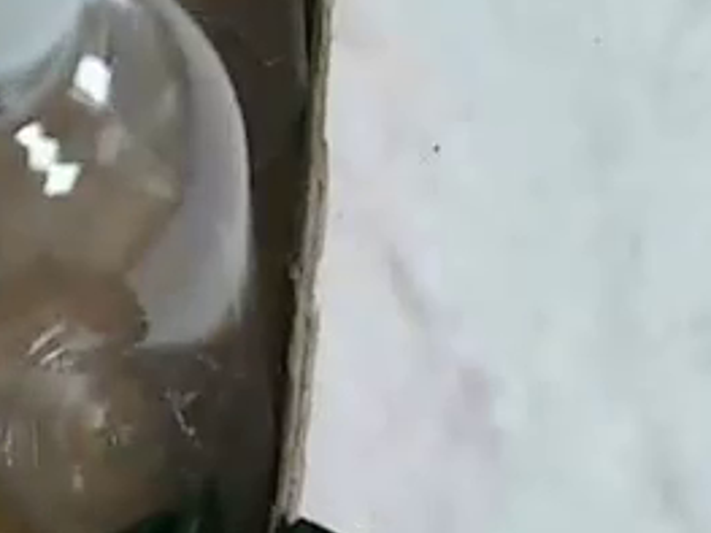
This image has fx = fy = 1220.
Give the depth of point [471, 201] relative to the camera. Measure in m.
0.189m
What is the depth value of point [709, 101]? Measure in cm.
19.8cm
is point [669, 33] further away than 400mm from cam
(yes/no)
No
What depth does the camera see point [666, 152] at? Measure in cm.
19.4cm
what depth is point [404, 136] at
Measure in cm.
19.4cm
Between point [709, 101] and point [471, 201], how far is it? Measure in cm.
4.1cm
